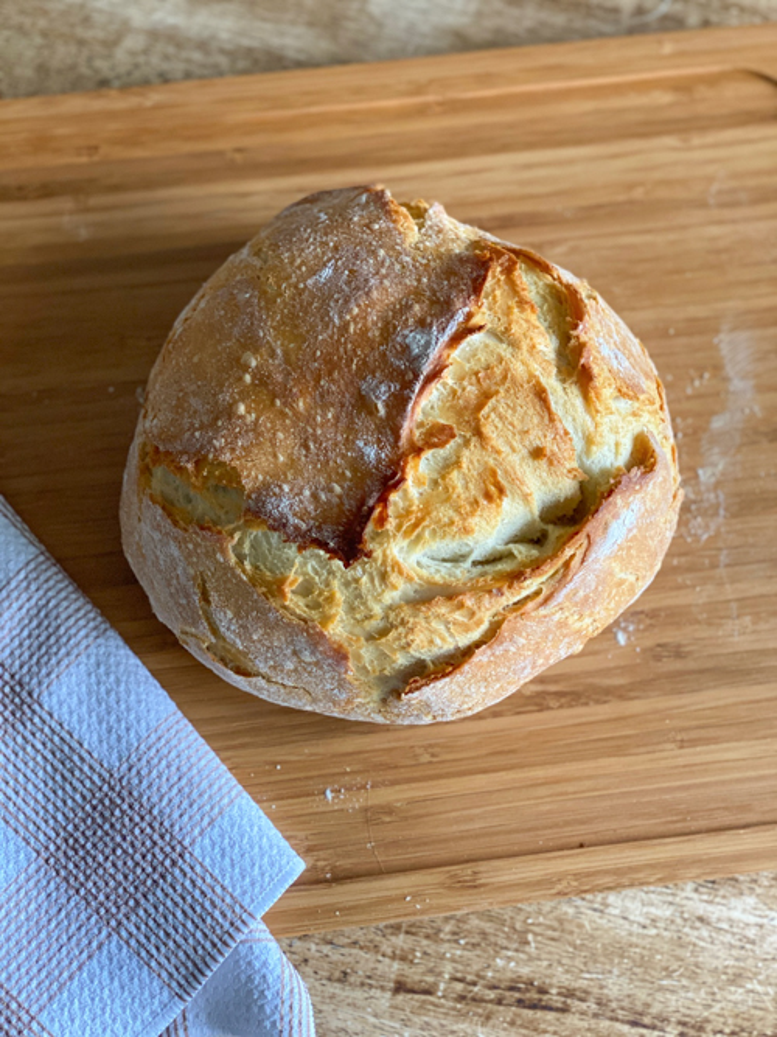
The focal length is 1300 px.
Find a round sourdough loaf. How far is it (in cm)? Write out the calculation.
Location: (397, 467)
Edge pixels: (126, 490), (672, 439)
Size in the image = √((672 - 126)² + (490 - 439)²) = 548 px
Real size ≈ 21.0 cm
Depth = focal length × real size / size in the image = 1300 × 21.0 / 548 = 49.8 cm
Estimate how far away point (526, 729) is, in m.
0.59
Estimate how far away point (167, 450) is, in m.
0.51
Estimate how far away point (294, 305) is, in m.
0.50
